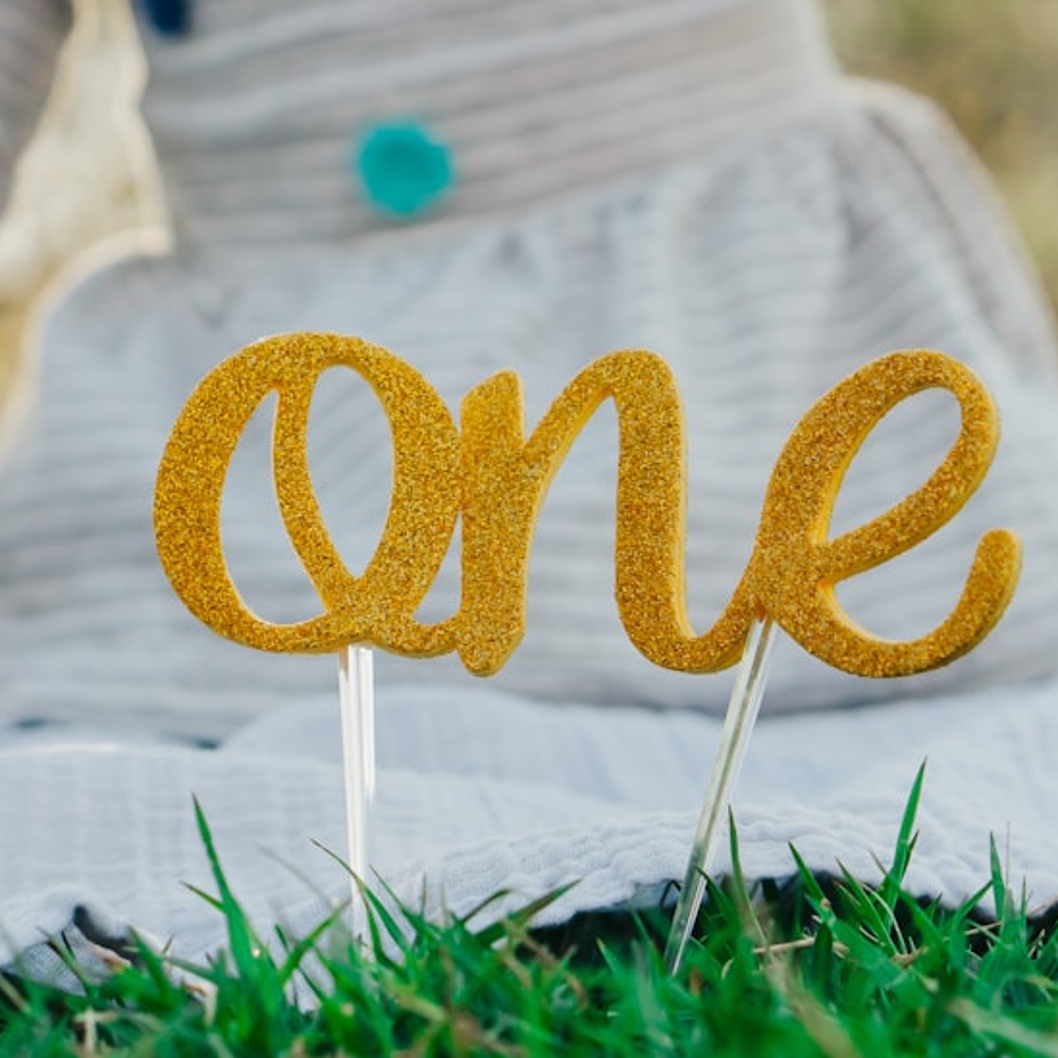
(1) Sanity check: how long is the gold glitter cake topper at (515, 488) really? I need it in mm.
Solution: About 135 millimetres
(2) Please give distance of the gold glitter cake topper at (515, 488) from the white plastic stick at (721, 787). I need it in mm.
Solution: About 58 millimetres
